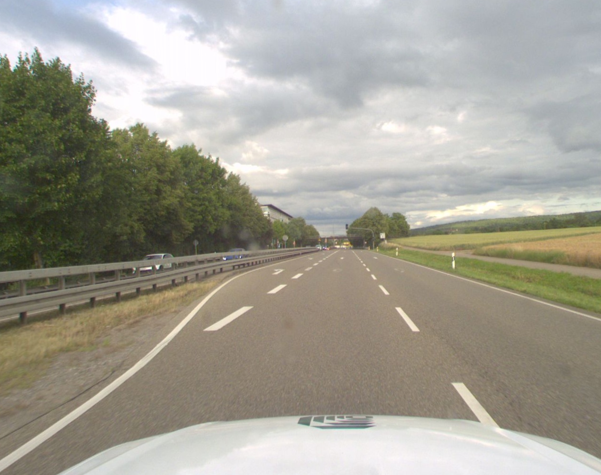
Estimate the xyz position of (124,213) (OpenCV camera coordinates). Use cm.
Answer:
(-1493, -200, 4055)

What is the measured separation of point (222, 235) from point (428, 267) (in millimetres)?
40578

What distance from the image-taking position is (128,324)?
9.44 m

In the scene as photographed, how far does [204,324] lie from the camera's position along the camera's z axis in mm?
9008

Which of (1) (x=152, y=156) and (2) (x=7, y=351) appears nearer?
(2) (x=7, y=351)

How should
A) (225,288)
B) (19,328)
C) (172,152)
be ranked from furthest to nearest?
(172,152) > (225,288) > (19,328)

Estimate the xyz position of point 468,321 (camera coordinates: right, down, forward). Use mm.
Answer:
(3184, 1573, 8495)

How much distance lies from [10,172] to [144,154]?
18089 millimetres

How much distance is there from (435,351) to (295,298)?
6840 mm

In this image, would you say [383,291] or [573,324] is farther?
[383,291]

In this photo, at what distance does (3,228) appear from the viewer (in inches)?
1008

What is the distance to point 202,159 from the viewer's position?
55.7 meters

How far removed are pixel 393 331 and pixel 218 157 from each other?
53001 mm

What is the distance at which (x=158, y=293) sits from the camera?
15.9 meters

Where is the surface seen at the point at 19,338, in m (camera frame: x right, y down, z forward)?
(-4.58, 1.63, 7.84)

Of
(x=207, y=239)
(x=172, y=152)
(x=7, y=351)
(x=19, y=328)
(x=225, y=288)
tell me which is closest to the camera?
(x=7, y=351)

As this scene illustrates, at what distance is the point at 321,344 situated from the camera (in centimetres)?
688

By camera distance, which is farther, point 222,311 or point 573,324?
point 222,311

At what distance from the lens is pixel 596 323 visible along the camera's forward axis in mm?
7915

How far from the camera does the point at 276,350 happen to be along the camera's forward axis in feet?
21.8

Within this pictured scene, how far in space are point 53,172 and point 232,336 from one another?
22.8 m

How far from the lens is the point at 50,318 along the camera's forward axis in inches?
431

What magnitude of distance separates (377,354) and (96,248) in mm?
31230
